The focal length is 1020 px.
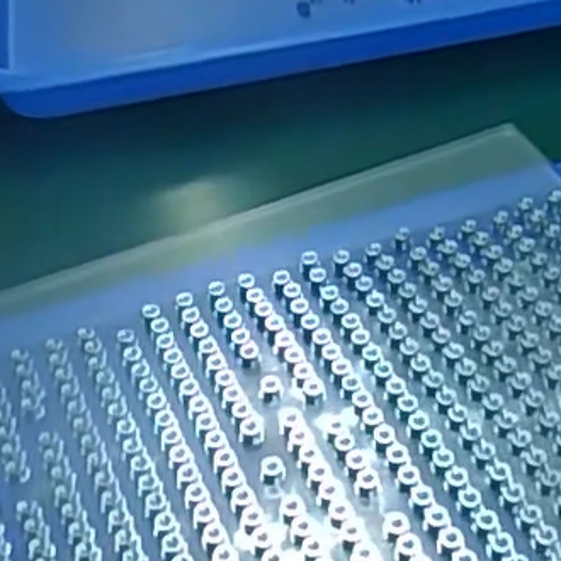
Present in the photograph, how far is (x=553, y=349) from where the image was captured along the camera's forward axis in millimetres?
298

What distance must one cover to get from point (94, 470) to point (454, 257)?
0.131 m

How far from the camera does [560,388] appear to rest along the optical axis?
287 mm

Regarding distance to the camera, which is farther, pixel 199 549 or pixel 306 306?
pixel 306 306

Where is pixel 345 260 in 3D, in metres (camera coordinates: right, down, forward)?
(0.021, -0.006, 0.329)

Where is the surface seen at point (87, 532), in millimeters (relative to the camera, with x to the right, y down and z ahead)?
(-50, 65, 262)

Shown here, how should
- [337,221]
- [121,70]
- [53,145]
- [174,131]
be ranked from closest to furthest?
1. [337,221]
2. [121,70]
3. [174,131]
4. [53,145]

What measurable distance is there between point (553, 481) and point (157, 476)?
103 millimetres

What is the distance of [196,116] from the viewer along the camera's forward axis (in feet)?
3.415

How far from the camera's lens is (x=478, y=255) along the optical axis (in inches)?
12.82

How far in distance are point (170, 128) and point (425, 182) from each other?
28.41 inches

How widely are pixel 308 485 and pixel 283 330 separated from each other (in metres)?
0.056

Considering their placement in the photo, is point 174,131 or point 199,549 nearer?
point 199,549

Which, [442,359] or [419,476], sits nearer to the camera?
[419,476]

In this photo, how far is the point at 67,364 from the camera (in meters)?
0.305

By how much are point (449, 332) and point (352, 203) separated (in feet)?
0.224

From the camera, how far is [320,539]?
10.12 inches

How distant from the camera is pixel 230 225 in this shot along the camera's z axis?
0.352 metres

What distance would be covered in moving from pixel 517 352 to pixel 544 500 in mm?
50

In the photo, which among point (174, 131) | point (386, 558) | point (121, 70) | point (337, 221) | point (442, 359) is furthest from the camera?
point (174, 131)

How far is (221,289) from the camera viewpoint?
1.056 feet

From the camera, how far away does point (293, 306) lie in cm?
31.6

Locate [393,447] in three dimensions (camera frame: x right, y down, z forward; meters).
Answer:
(0.030, 0.045, 0.276)
